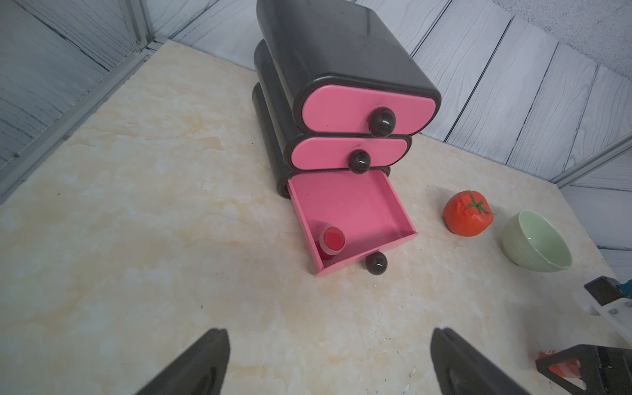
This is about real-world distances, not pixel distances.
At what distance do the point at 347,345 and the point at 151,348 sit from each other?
0.198 meters

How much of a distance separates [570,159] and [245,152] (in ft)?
2.930

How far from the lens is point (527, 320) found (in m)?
0.373

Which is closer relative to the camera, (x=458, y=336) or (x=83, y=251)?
(x=458, y=336)

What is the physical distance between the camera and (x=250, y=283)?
0.258 metres

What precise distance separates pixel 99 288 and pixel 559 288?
739 mm

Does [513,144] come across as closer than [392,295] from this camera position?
No

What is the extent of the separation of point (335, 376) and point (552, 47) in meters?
0.688

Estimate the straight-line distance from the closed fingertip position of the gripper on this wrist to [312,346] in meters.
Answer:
0.180

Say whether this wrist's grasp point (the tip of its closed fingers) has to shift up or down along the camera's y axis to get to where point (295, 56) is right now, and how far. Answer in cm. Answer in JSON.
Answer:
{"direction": "up", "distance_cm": 18.4}

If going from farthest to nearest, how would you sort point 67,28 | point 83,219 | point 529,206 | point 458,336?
point 529,206 > point 67,28 > point 83,219 > point 458,336

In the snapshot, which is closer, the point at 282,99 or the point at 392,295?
the point at 282,99

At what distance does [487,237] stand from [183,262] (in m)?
0.529

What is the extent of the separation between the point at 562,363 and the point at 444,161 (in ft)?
1.288

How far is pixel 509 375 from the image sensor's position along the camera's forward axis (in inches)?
12.21

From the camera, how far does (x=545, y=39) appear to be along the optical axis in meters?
0.438

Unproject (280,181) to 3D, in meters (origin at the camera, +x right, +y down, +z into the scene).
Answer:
(-0.055, -0.032, 0.296)

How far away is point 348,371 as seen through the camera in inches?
9.72

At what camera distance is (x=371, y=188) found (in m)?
0.367

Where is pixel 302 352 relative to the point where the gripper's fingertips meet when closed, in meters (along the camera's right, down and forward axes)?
(-0.022, 0.098, 0.146)

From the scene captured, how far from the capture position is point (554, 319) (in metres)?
0.396

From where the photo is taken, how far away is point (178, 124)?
336mm

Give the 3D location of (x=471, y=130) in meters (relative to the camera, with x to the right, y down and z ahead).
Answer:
(0.395, -0.190, 0.584)

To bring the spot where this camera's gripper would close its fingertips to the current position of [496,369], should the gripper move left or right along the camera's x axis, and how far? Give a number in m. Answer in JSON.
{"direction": "right", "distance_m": 0.053}

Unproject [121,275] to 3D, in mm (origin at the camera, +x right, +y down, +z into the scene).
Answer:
(-203, 64, 223)

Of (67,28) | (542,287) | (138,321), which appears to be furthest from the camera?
(542,287)

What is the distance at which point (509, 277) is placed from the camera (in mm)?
411
